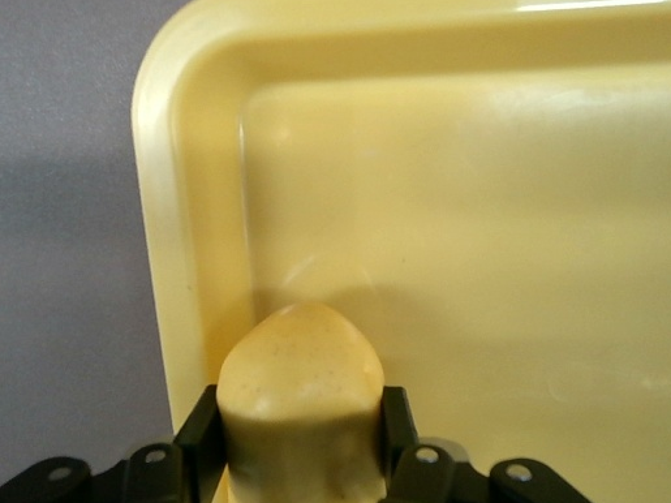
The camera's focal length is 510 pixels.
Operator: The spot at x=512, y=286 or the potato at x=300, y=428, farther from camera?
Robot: the spot at x=512, y=286
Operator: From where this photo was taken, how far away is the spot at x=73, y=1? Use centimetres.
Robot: 17.4 cm
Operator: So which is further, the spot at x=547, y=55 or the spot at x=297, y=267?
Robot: the spot at x=297, y=267
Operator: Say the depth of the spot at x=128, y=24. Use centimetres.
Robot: 17.5 cm
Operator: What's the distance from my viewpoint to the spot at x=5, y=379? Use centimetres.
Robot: 21.0 cm
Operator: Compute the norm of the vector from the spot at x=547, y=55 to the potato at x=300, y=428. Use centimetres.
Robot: 13.5 cm
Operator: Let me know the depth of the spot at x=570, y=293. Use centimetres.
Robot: 17.9 cm
